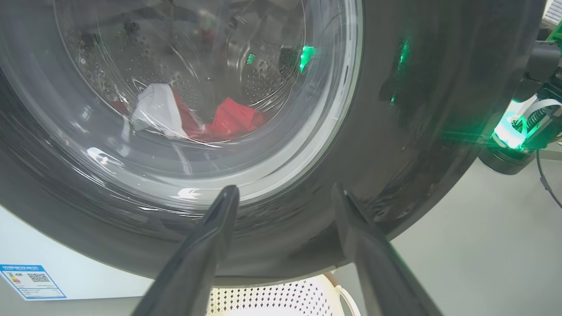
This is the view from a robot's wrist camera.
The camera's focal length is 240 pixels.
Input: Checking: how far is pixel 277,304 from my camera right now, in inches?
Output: 18.7 inches
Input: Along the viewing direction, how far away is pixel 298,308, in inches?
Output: 18.7 inches
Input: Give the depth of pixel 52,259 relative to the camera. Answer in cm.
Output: 35.3 centimetres
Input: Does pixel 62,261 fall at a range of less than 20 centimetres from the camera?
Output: nope
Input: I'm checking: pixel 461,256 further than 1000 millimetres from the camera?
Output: nope
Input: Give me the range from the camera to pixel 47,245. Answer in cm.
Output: 33.3 centimetres
